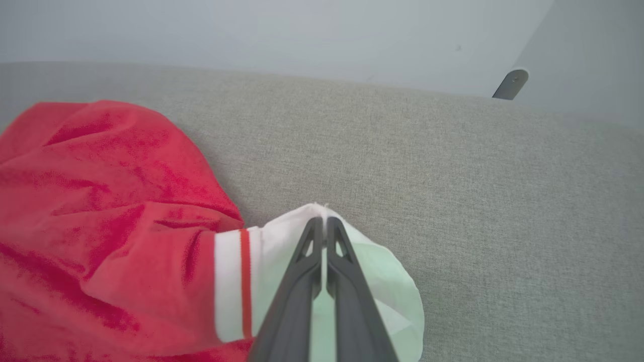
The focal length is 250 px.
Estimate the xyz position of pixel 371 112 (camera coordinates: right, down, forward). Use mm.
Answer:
(55, -74, 271)

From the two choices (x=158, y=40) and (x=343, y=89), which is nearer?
(x=343, y=89)

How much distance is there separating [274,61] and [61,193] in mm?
425

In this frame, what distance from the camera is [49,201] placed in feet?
0.499

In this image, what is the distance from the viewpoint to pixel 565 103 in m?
0.472

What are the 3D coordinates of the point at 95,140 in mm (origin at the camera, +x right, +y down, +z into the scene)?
(-160, -29, 173)

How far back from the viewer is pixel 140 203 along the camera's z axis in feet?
0.502

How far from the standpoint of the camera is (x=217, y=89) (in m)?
0.297

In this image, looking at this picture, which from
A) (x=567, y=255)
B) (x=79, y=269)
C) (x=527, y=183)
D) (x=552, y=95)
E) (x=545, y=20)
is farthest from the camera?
(x=552, y=95)

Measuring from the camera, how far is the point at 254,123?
25.8 centimetres

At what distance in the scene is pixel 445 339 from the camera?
160 mm

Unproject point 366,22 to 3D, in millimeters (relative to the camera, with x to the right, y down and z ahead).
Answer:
(76, -256, 400)

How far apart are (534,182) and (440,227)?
0.356ft

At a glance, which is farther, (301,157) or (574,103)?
(574,103)

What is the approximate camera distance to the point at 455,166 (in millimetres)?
228

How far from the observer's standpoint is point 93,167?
0.165 meters

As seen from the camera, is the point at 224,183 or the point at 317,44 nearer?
the point at 224,183

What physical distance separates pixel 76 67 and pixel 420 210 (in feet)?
1.651

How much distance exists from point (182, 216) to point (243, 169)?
0.272 ft

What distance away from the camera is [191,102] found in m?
0.282

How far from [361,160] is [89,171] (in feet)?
0.674

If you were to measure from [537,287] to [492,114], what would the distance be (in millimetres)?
184

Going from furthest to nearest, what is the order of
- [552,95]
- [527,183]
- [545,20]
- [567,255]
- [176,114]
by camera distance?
1. [552,95]
2. [545,20]
3. [176,114]
4. [527,183]
5. [567,255]
